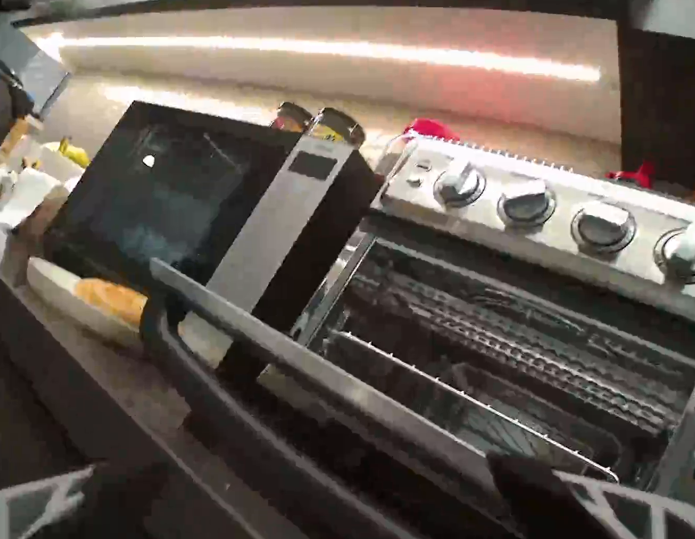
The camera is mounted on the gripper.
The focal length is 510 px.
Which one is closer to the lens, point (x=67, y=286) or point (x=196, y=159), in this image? point (x=67, y=286)
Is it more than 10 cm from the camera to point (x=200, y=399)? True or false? True.
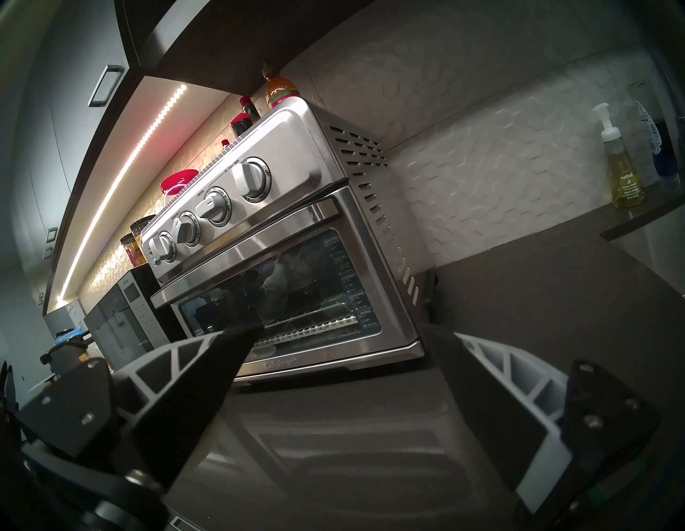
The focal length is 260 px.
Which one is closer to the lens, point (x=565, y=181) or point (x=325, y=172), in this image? point (x=325, y=172)
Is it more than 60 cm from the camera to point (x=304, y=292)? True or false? False.
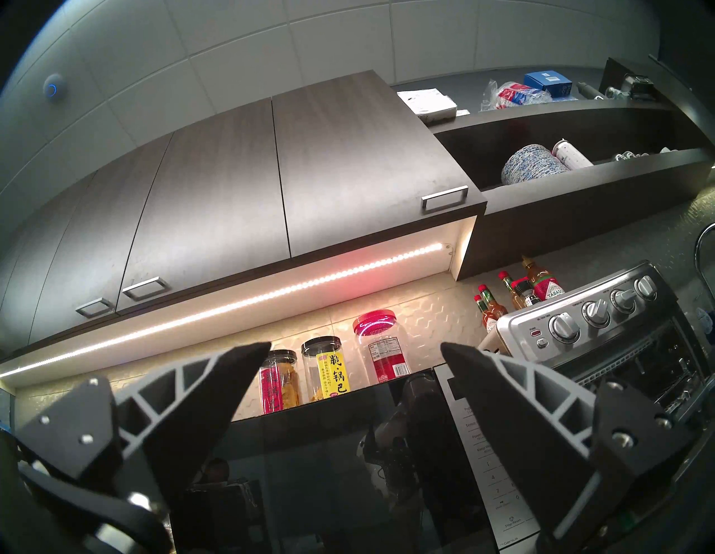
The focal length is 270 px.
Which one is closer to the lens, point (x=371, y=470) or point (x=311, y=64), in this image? point (x=371, y=470)
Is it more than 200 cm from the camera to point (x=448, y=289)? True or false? False.
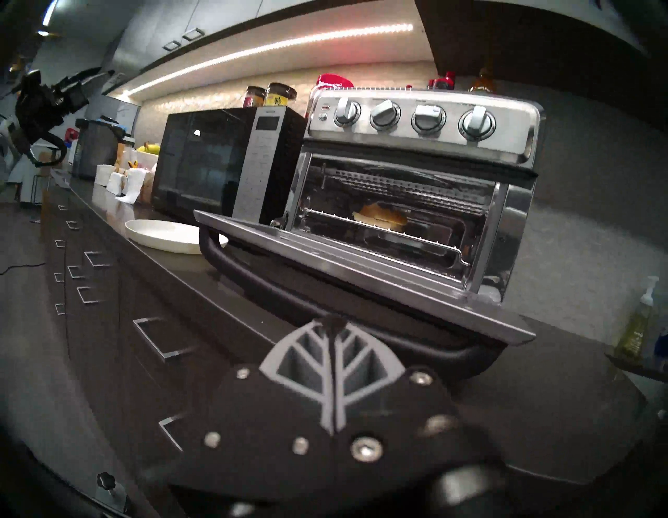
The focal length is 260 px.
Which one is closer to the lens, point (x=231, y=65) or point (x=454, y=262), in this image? point (x=454, y=262)
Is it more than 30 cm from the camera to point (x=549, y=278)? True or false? True.
